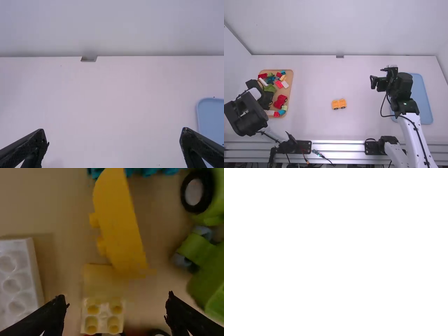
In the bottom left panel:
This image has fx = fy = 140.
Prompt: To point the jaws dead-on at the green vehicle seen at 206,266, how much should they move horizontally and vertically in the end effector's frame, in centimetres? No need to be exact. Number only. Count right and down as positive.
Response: (+6, -2)

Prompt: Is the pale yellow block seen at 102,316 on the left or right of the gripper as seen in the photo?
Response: left

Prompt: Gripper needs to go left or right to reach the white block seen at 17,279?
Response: left

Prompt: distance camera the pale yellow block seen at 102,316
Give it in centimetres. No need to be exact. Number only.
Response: 11

